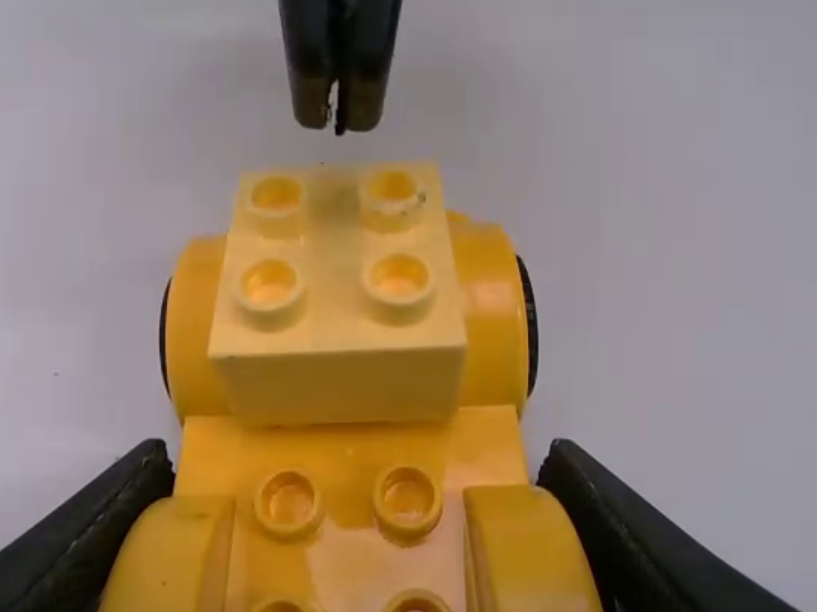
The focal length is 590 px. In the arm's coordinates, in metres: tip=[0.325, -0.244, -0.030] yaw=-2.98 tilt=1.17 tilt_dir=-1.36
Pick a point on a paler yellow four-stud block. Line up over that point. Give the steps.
Paler yellow four-stud block: pixel (340, 388)
Where the gripper would land: (351, 475)
Gap right in the picture ≈ 0.001 m
Gap up in the picture ≈ 0.003 m
Picture right, in the arm's axes = (cos(yaw), sin(yaw)) = (cos(-2.98), sin(-2.98)) = (-0.987, -0.161)
Picture up, in the arm's axes = (-sin(yaw), cos(yaw)) = (0.161, -0.987)
Move = gap right × picture right + gap up × picture up = 0.001 × (-0.987, -0.161) + 0.003 × (0.161, -0.987) = (-0.001, -0.003) m
Goal = tip + move = (0.325, -0.244) + (-0.001, -0.003) = (0.324, -0.247) m
Distance to move = √((-0.001)² + (-0.003)²) = 0.003 m
Lined up before moving (within 0.02 m)? 0.003 < 0.02, so yes
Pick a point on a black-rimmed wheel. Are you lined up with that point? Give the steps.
Black-rimmed wheel: pixel (525, 324)
Where the gripper would land: (351, 475)
Gap right in the picture ≈ 0.029 m
Gap up in the picture ≈ 0.015 m
Picture right, in the arm's axes = (cos(yaw), sin(yaw)) = (cos(-2.98), sin(-2.98)) = (-0.987, -0.161)
Picture up, in the arm's axes = (-sin(yaw), cos(yaw)) = (0.161, -0.987)
Move = gap right × picture right + gap up × picture up = 0.029 × (-0.987, -0.161) + 0.015 × (0.161, -0.987) = (-0.026, -0.019) m
Goal = tip + move = (0.325, -0.244) + (-0.026, -0.019) = (0.299, -0.263) m
Distance to move = √((-0.026)² + (-0.019)²) = 0.032 m
Lined up (within 0.02 m)? 0.032 ≥ 0.02, so no
